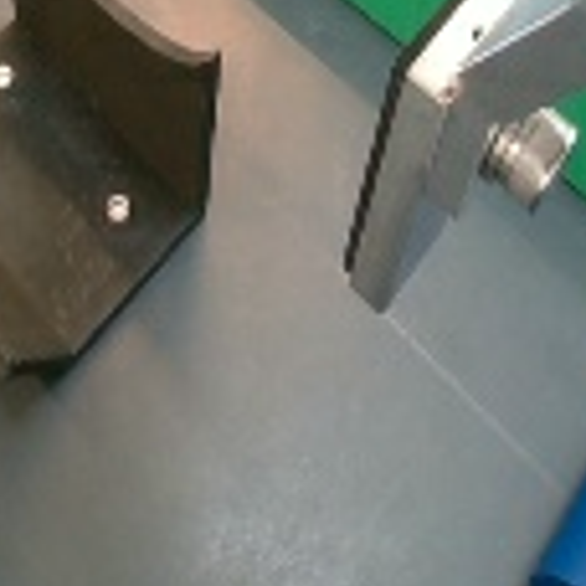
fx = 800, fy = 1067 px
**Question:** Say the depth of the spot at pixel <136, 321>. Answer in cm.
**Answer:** Approximately 32 cm

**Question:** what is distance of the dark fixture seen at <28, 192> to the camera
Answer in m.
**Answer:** Approximately 0.32 m

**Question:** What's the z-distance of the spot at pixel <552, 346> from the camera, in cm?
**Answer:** Approximately 34 cm

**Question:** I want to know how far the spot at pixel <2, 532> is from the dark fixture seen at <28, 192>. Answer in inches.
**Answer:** Approximately 4 in

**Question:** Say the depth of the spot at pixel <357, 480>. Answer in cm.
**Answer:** Approximately 31 cm

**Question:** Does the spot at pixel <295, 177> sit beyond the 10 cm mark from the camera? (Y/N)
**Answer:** Y

